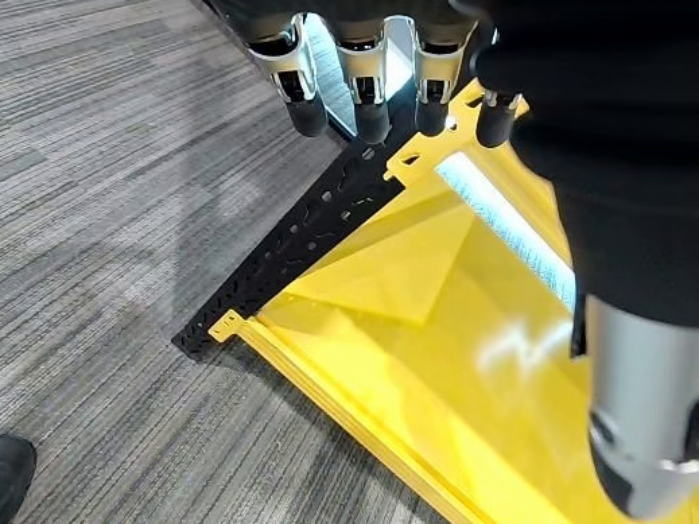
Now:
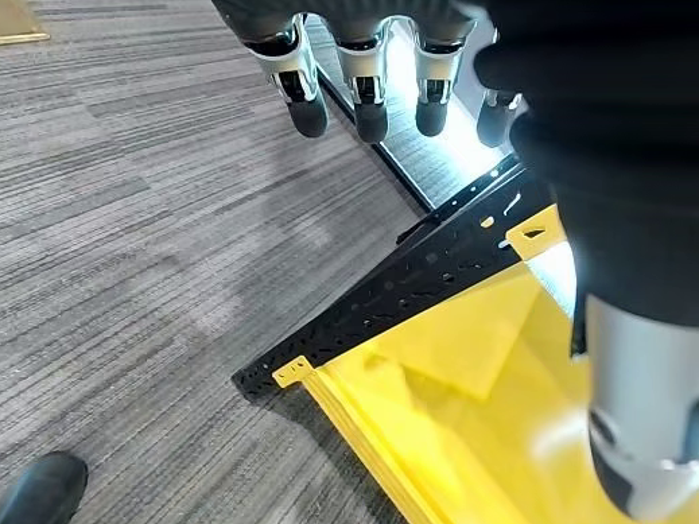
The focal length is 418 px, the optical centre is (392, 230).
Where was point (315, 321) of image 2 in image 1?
[235, 273]
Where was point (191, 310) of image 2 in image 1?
[117, 281]
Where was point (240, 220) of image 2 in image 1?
[157, 183]
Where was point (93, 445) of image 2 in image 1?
[32, 423]
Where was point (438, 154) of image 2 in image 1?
hidden
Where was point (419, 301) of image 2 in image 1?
[324, 241]
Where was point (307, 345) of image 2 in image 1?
[233, 299]
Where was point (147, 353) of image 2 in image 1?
[75, 329]
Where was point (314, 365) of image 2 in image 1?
[245, 317]
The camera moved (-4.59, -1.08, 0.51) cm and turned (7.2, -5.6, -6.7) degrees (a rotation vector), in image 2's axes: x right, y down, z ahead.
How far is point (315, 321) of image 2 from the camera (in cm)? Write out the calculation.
Same point in image 1: (235, 273)
Lens distortion: small
With the camera's turn undone = (235, 273) rotated by (-7.2, 5.6, 6.7) degrees = (271, 309)
Disparity in x = 271 - 315 = -44 px
Pixels from centre = 271 - 392 = -121 px
Depth = (focal length * move right - pixels from centre * move ahead) / disparity = (418 * (-4.59) - (-121) * 0.51) / (-44) = (-1918.62 - (-61.71)) / (-44) = -1856.91 / (-44) = 42.2 cm
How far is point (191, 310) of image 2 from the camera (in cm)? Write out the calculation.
Same point in image 1: (117, 281)
Lens distortion: small
With the camera's turn undone = (117, 281) rotated by (-7.2, 5.6, 6.7) degrees = (161, 302)
Disparity in x = 161 - 191 = -30 px
Pixels from centre = 161 - 392 = -231 px
Depth = (focal length * move right - pixels from centre * move ahead) / disparity = (418 * (-4.59) - (-231) * 0.51) / (-30) = (-1918.62 - (-117.81)) / (-30) = -1800.81 / (-30) = 60.0 cm
